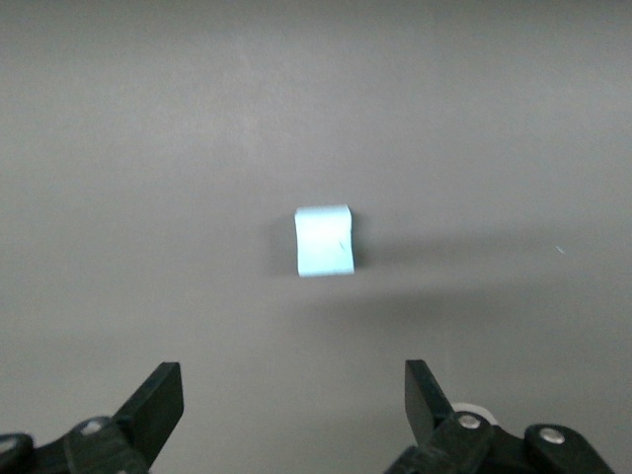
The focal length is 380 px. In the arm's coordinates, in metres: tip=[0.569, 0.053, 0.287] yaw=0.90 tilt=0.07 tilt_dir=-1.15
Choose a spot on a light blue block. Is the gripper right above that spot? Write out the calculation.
Light blue block: at (323, 227)
Where the gripper would land: (316, 267)
Offset right in the picture ≈ 0.008 m
Offset up in the picture ≈ 0.041 m
Picture right, in the arm's axes = (cos(yaw), sin(yaw)) = (cos(0.90), sin(0.90)) = (0.622, 0.783)
Picture up, in the arm's axes = (-sin(yaw), cos(yaw)) = (-0.783, 0.622)
Move = offset right · picture right + offset up · picture up = 0.008 · (0.622, 0.783) + 0.041 · (-0.783, 0.622) = (-0.027, 0.032) m
Goal = tip + move = (0.569, 0.053) + (-0.027, 0.032) = (0.542, 0.085) m
Distance to move = √((-0.027)² + 0.032²) = 0.042 m
Lined up (within 0.02 m)? 0.042 ≥ 0.02, so no
